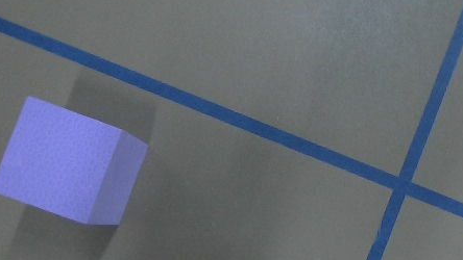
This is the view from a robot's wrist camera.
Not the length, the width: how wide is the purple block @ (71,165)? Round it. ~3 inches.
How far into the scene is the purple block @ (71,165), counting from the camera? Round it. ~11 inches.
